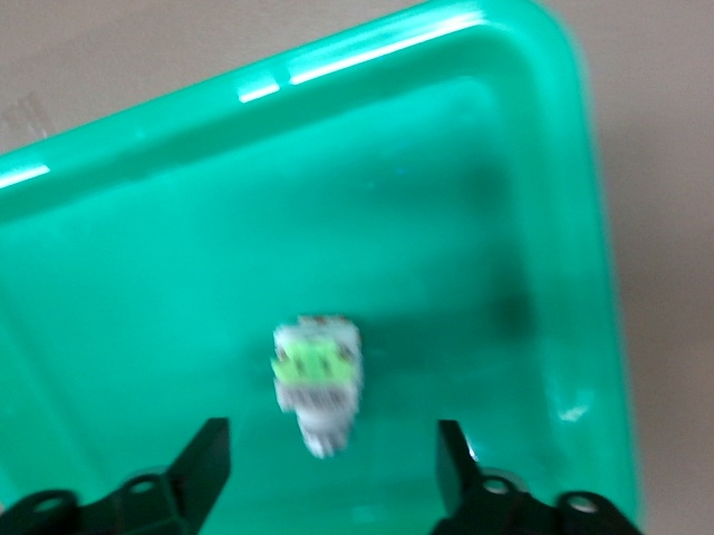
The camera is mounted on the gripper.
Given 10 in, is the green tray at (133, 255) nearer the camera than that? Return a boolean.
True
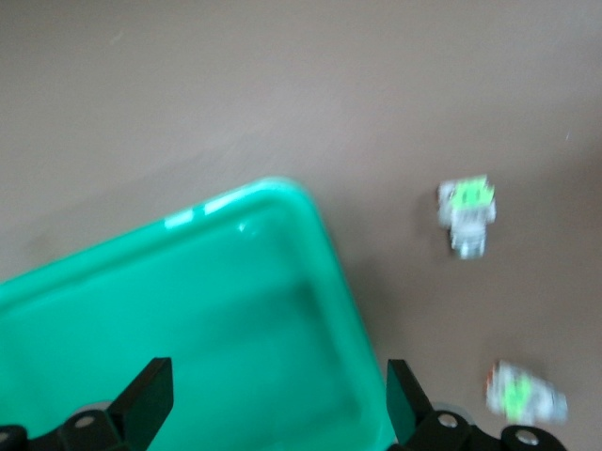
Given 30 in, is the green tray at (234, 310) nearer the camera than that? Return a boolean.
True
